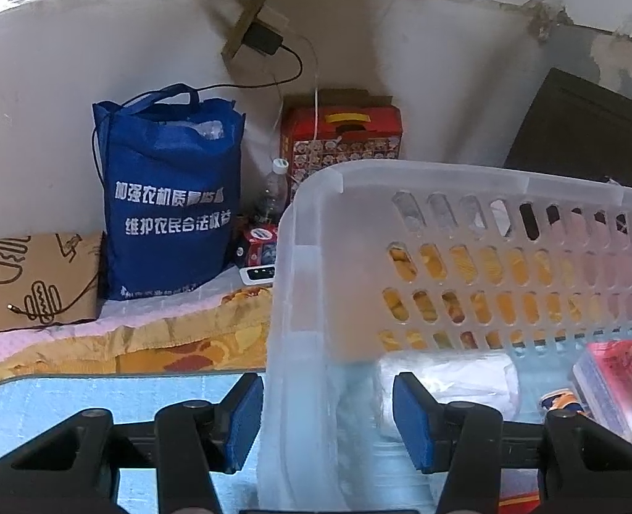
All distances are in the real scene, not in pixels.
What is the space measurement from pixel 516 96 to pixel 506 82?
57 millimetres

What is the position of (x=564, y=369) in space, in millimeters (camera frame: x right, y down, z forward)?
(144, 64, 235)

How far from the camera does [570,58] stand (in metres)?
1.021

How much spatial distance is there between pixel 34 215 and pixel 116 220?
216 mm

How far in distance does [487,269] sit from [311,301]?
0.133 m

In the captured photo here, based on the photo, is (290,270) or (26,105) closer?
(290,270)

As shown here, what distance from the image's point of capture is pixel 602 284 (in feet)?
0.765

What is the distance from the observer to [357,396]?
8.44 inches

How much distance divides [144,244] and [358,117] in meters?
0.497

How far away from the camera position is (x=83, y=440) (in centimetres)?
7.7

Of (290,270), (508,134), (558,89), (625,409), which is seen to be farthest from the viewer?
(508,134)

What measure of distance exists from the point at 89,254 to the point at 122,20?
1.392ft

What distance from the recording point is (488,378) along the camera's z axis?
7.62 inches

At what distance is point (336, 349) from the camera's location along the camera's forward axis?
22.6 cm

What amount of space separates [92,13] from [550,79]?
1.083m

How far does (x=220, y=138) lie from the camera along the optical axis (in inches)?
28.54

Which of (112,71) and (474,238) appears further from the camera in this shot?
(112,71)

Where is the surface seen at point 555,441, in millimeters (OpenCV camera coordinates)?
(47, 36, 76)

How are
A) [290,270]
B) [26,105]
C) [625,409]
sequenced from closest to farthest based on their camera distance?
[290,270], [625,409], [26,105]

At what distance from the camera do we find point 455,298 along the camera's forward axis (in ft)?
0.776

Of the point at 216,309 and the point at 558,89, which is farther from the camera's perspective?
the point at 558,89

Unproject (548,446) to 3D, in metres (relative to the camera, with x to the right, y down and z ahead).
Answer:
(0.046, 0.037, 0.078)

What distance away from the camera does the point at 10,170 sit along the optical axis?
2.321 feet
